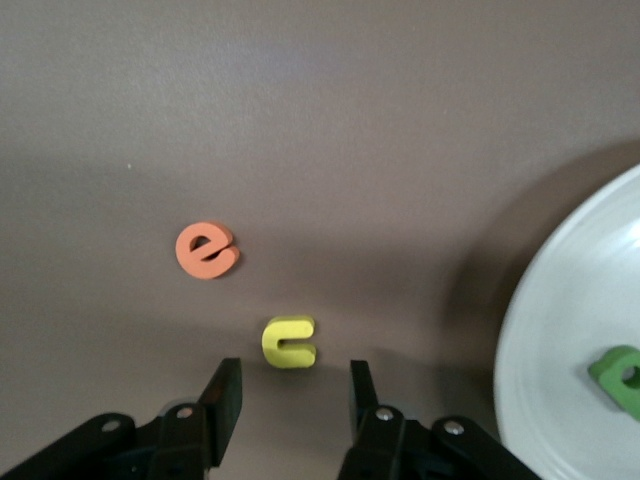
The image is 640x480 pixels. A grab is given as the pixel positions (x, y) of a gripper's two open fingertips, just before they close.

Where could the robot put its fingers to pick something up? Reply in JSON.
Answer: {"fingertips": [[185, 202], [236, 292]]}

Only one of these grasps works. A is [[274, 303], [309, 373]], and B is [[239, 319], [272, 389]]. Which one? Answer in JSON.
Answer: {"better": "A", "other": "slips"}

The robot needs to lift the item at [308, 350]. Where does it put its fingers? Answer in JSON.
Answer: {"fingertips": [[241, 340], [338, 336]]}

